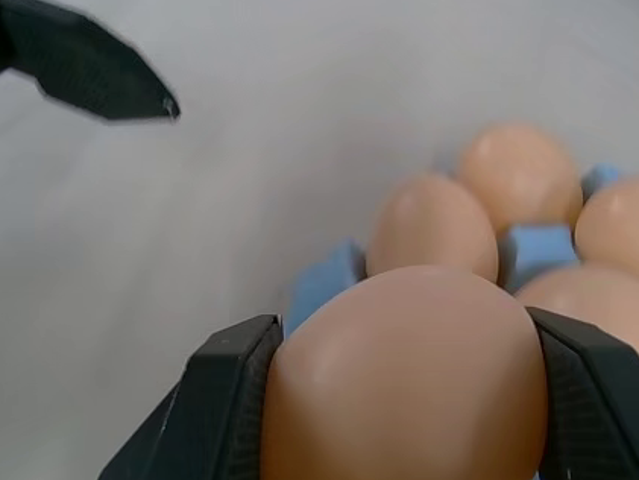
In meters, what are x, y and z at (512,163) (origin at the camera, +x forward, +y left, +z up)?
(0.196, -0.064, 0.025)

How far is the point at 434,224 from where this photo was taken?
0.577 ft

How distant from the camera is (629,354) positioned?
7.1 centimetres

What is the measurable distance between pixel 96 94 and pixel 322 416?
0.158 m

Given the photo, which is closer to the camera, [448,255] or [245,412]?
[245,412]

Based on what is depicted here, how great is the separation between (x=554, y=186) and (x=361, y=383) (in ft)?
0.464

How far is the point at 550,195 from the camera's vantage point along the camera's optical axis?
19.4 centimetres

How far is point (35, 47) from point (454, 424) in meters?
0.180

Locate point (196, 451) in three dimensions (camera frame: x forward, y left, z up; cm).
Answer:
(6.3, 1.3, -2.2)

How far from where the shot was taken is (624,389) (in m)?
0.065

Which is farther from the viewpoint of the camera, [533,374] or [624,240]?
[624,240]

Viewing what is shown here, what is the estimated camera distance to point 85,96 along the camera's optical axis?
0.203 m

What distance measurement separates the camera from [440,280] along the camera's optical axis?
0.300ft

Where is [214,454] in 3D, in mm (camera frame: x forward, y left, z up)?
(62, 11, -22)

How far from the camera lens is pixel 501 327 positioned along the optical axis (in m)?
0.084

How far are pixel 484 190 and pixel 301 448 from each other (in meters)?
0.141

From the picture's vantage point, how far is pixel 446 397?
7.7 cm

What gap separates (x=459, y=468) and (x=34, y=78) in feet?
0.624

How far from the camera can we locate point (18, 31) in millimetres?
193

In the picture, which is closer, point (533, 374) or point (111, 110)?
point (533, 374)
